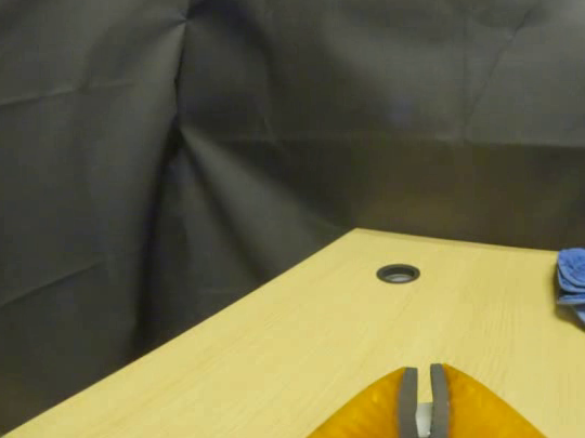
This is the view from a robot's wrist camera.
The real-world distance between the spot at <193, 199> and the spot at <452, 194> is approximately 54.6 centimeters.
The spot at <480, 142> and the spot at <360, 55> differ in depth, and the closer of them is the spot at <480, 142>.
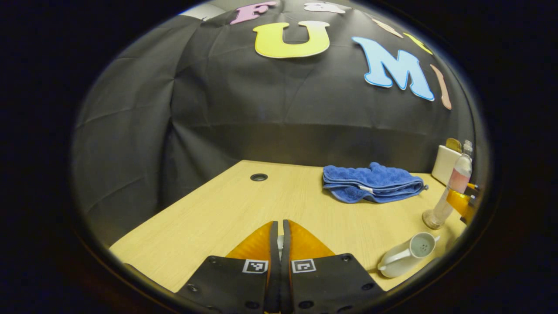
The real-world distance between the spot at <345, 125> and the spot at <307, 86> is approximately 21.9 centimeters.
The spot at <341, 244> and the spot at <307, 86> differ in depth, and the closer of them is the spot at <341, 244>.
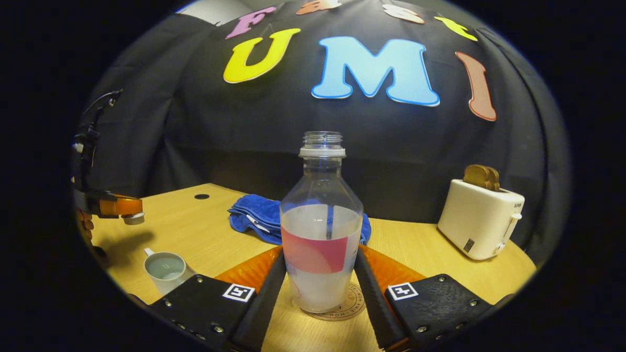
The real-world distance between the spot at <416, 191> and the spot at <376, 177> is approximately 11.9 centimeters.
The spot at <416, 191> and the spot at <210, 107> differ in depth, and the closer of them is the spot at <416, 191>.
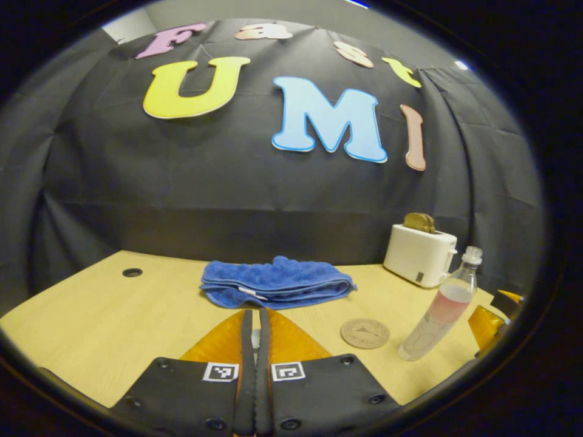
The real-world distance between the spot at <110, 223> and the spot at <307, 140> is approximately 70.9 centimeters.
